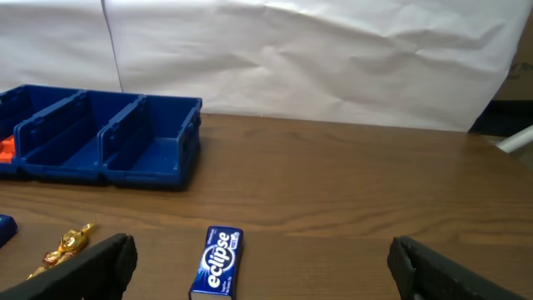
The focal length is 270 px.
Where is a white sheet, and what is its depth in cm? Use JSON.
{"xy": [396, 62], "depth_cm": 55.5}
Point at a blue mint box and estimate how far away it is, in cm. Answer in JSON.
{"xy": [213, 287], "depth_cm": 23.2}
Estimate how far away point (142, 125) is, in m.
0.436
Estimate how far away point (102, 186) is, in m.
0.365
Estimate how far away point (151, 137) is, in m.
0.474
